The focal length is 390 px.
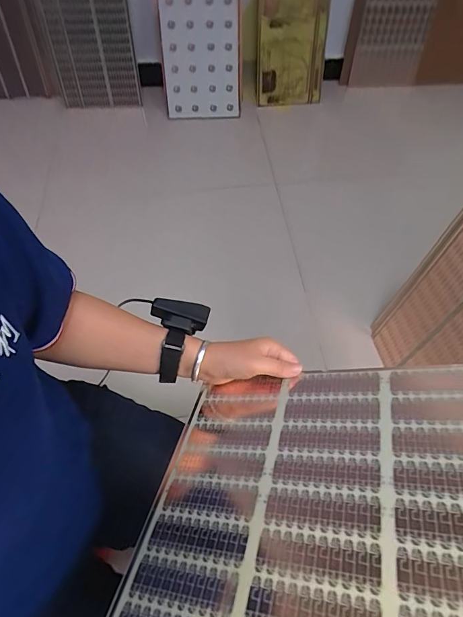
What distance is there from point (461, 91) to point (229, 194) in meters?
1.232

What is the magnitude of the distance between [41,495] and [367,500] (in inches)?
11.17

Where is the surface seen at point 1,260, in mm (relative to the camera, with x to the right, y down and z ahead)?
(-162, -34, 277)

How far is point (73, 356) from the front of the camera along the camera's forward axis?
0.452 meters

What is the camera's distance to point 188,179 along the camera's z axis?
1664mm

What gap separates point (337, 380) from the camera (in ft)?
1.441

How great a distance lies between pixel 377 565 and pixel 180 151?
1645mm

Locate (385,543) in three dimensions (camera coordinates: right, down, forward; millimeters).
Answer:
(121, 184, 304)

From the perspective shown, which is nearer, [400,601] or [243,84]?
[400,601]

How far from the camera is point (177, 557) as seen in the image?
13.94 inches

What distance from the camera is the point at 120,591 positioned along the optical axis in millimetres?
350

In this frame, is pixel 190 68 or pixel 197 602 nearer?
pixel 197 602

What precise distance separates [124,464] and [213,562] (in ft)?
0.556

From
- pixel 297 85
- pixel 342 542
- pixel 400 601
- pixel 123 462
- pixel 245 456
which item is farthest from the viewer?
pixel 297 85

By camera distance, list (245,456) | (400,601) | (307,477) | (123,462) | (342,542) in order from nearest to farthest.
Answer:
1. (400,601)
2. (342,542)
3. (307,477)
4. (245,456)
5. (123,462)

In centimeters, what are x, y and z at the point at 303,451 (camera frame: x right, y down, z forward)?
(7.2, 14.3, 38.8)

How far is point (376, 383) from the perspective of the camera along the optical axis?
41.5cm

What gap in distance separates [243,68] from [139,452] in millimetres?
1686

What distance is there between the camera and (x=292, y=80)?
61.48 inches

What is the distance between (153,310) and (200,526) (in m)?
0.240

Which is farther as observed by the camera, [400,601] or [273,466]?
[273,466]

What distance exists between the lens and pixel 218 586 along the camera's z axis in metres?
0.324

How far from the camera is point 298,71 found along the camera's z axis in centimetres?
152.0
